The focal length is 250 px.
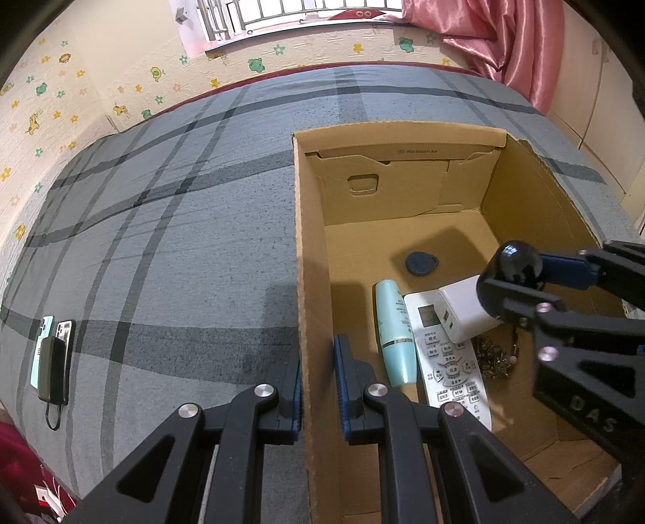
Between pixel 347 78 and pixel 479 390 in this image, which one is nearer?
pixel 479 390

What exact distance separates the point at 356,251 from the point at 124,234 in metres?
0.40

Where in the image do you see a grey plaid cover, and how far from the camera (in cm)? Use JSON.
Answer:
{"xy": [182, 242], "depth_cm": 30.3}

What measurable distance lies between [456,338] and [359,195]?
0.528 feet

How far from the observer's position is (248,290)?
0.808 ft

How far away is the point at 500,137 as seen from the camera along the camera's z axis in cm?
16.7

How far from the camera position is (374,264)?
236 mm

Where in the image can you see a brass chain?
(492, 359)

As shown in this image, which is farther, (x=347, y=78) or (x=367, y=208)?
(x=347, y=78)

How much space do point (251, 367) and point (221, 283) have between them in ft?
0.33

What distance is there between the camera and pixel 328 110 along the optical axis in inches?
17.10

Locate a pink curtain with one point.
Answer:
(516, 48)

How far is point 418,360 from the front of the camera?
0.17m

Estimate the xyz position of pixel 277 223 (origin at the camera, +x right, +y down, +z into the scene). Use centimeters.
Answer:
(-4.8, -6.6, 28.9)

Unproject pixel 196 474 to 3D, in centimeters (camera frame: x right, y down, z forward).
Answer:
(-3.5, 5.6, 4.8)

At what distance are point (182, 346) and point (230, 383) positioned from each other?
7.1cm

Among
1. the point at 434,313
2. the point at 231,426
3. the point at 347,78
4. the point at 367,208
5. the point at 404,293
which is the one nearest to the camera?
the point at 231,426

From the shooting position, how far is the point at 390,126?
17.5 centimetres

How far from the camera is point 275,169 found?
1.144 feet

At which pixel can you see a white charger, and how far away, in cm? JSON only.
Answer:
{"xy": [464, 315], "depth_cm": 15.3}

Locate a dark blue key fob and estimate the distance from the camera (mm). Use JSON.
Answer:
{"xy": [421, 263], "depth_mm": 227}

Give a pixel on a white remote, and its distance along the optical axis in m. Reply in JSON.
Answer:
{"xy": [452, 363], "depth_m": 0.160}

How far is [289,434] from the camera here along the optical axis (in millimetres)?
67
